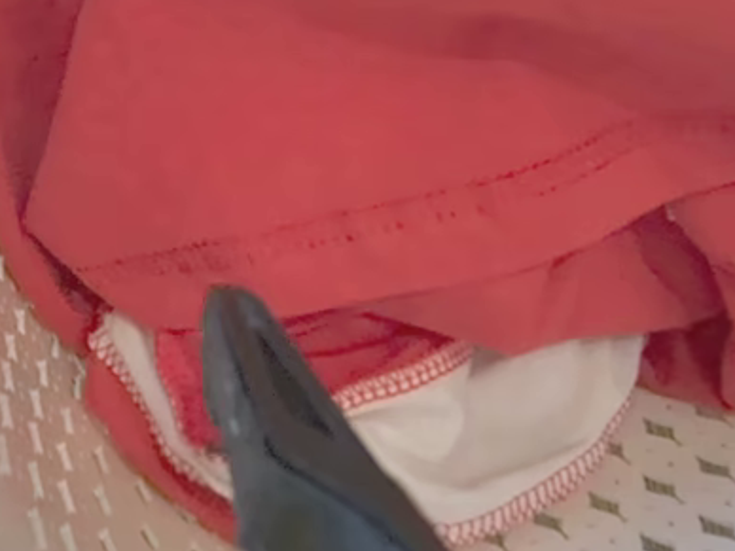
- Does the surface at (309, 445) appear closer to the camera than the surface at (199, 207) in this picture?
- Yes.
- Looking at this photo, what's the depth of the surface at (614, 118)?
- 17.8 centimetres.
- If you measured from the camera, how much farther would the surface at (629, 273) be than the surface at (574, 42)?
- 3.8 centimetres.
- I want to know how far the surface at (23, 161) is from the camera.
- 17.0 centimetres.
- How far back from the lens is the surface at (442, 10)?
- 15.8 centimetres.
